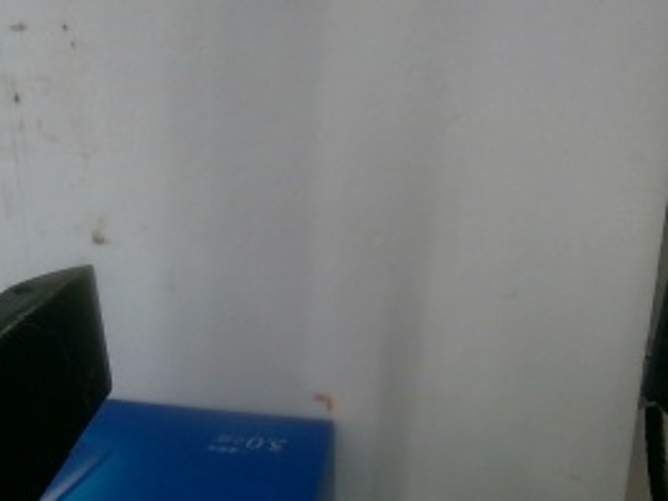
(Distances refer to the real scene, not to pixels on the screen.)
Input: Measure the spot at [283, 474] to the spot at [532, 382], straight line. Use a full sentence.
Output: The spot at [283, 474] and the spot at [532, 382] sit about 0.12 meters from each other.
Input: Looking at this photo, what's the depth of the spot at [527, 125]? Use a full sentence.
Output: Measured from the camera, the spot at [527, 125] is 0.24 meters away.
Input: How far is the spot at [283, 474] from where the picture was taken? Use a full sentence.
Output: The camera is separated from the spot at [283, 474] by 0.23 meters.
